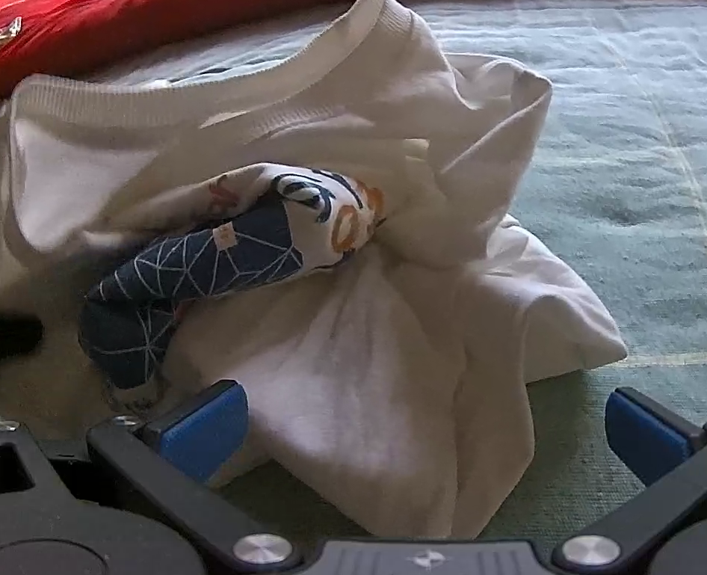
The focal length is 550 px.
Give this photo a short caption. Gripper facing rumpled clothing on a bed
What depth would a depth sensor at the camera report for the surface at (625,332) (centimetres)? Looks like 20.8 centimeters.
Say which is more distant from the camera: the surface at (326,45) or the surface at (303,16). The surface at (303,16), I'd say.
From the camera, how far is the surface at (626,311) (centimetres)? I'd estimate 21.6 centimeters.
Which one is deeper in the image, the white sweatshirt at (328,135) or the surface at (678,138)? The surface at (678,138), by depth.
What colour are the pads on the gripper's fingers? Blue
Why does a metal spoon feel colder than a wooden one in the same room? Metal conducts heat away from your hand faster than wood does.
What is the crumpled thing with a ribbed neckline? It is a pale, long-sleeved top with a printed design.
